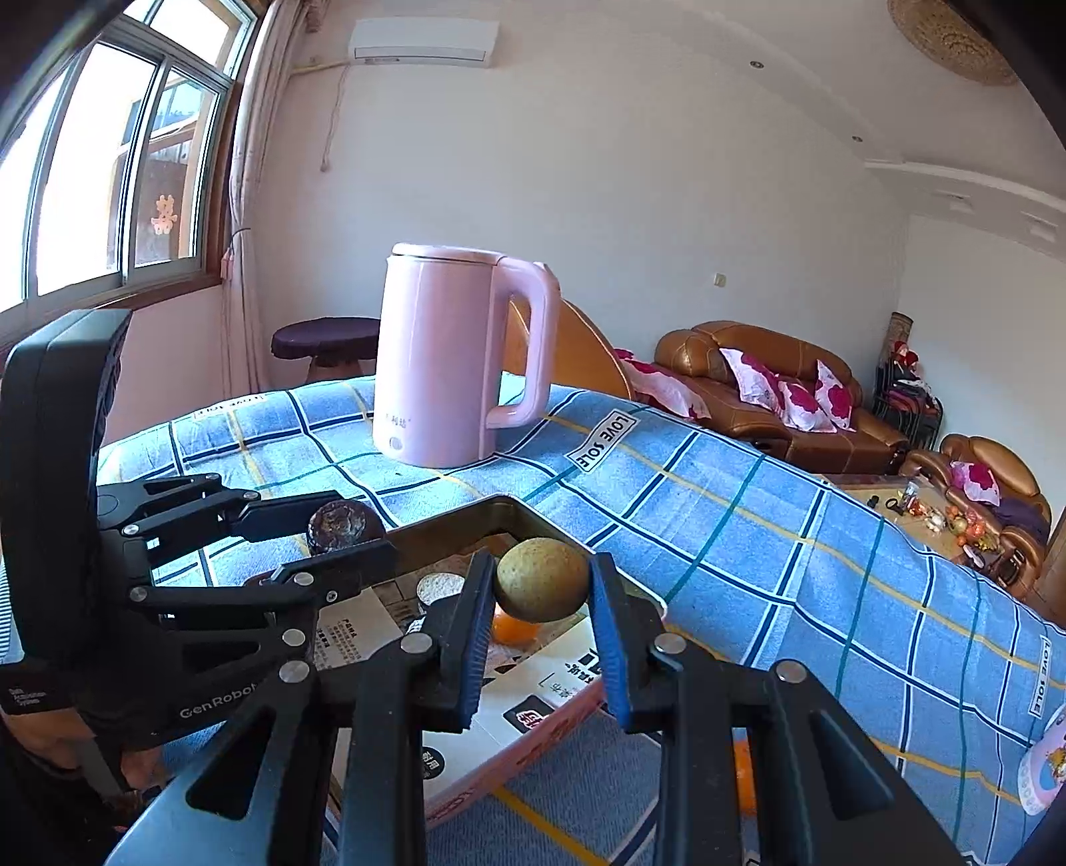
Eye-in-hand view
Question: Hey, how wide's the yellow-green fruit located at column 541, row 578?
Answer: 25mm

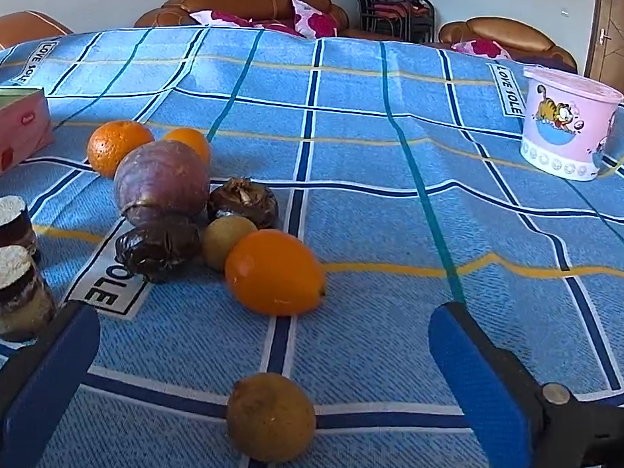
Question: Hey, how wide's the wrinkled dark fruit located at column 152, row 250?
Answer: 24mm

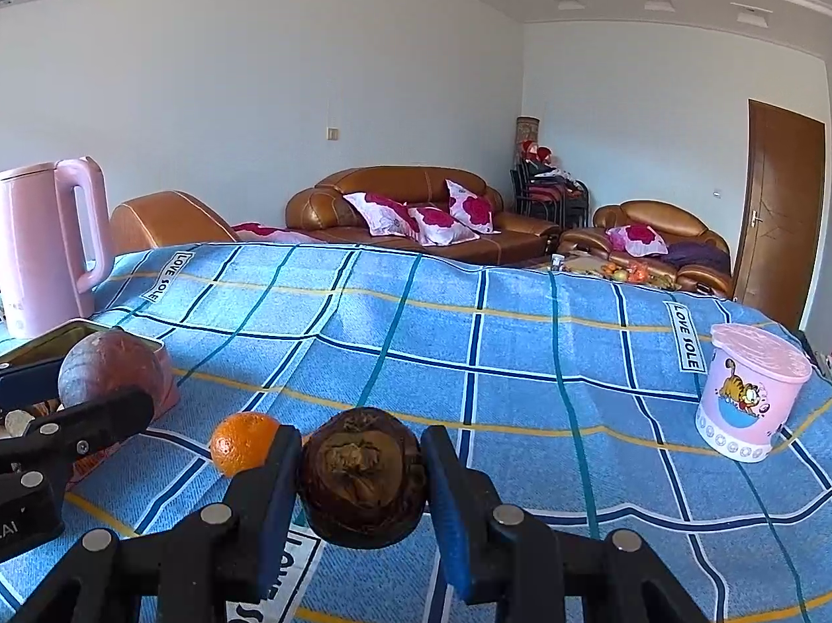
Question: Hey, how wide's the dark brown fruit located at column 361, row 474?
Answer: 34mm

